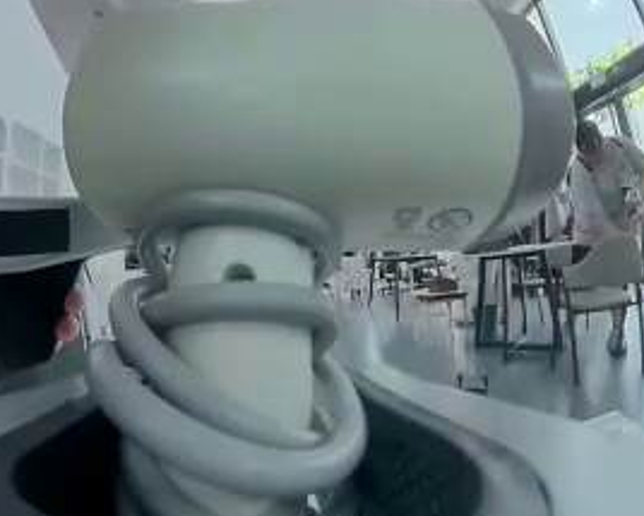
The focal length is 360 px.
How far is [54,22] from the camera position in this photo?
396.2cm

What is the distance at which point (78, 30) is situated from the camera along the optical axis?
435.9cm

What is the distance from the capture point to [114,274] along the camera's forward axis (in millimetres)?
3084

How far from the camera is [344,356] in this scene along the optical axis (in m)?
2.897

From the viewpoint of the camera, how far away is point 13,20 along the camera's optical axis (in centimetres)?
166.5

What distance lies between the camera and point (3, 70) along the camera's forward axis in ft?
5.436

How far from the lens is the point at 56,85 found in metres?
2.320

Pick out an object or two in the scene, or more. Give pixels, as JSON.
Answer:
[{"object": "grey coiled cord", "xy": [222, 390]}]

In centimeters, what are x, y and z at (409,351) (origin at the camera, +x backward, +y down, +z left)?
(-285.1, 72.5, -68.0)

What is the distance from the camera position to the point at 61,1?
375.7cm

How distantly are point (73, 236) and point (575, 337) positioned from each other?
7.523 feet

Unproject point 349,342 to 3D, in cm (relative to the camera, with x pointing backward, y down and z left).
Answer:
(-330.2, 75.1, -25.2)
